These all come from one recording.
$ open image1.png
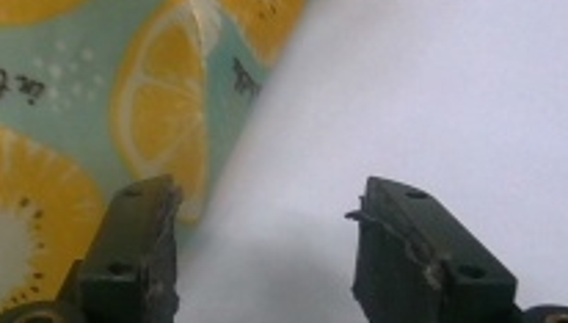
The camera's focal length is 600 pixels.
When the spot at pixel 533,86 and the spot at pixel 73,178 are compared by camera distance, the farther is the spot at pixel 533,86.
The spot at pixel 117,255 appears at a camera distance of 7.3 cm.
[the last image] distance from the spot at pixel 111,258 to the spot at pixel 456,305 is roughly 4.2 cm
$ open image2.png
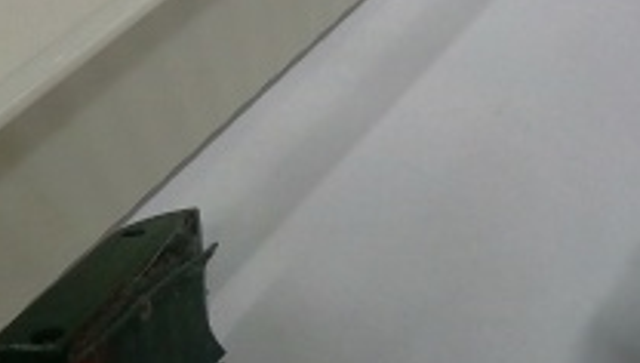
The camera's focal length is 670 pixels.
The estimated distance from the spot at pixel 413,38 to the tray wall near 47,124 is 7.8 cm.
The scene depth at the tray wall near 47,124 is 9.5 cm.
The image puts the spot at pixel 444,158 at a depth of 12.6 cm.
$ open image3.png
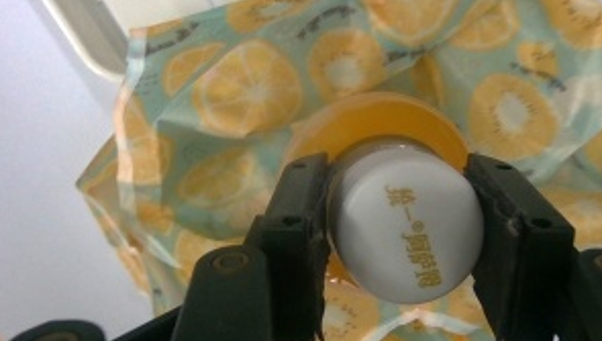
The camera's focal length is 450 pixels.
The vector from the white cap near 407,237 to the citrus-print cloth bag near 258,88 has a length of 12.1 cm.
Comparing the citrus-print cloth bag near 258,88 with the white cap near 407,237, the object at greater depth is the citrus-print cloth bag.
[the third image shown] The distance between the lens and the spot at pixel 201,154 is 23.9 cm.
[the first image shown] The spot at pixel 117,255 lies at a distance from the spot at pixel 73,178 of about 3.6 cm.
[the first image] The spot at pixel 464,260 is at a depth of 7.8 cm.
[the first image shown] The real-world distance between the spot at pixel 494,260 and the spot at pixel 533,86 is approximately 11.2 cm.
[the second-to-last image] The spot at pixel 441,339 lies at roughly 10.7 cm from the camera.
